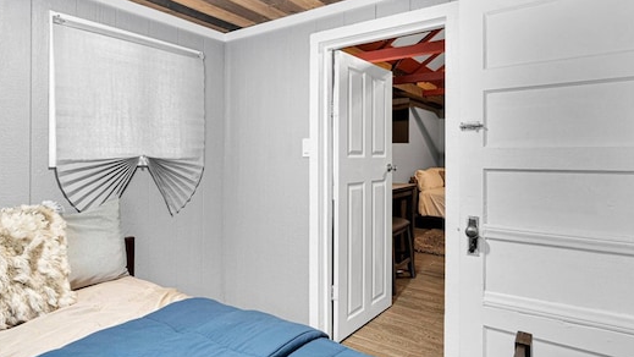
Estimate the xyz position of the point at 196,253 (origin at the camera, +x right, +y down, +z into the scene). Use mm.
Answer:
(-879, 541, 2788)

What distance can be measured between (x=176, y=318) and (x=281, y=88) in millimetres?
1683

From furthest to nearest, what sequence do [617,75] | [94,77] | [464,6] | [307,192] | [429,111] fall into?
1. [429,111]
2. [307,192]
3. [94,77]
4. [464,6]
5. [617,75]

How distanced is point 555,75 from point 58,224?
226 centimetres

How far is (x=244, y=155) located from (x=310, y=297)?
3.66 feet

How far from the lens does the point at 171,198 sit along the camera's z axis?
260 centimetres

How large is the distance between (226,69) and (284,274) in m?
1.61

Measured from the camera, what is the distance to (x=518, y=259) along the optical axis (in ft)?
5.52

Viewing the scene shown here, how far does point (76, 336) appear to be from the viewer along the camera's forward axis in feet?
4.65

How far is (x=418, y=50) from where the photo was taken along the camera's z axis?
3093 millimetres

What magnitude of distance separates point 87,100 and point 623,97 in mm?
2542

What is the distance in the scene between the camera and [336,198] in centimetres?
258

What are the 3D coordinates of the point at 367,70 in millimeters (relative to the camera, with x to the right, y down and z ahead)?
(379, -825, 2875)

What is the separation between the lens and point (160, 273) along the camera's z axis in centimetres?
256

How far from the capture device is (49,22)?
1958 millimetres

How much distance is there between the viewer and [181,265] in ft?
8.81

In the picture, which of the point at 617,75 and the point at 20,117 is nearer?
the point at 617,75

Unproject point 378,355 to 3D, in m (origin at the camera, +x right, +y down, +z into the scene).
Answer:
(0.39, 1.12, 2.49)

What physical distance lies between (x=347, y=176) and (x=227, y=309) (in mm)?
1371

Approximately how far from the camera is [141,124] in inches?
93.1

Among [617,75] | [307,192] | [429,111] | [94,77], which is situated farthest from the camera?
[429,111]

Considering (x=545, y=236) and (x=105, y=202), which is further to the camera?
(x=105, y=202)

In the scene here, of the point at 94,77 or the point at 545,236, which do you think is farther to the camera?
the point at 94,77
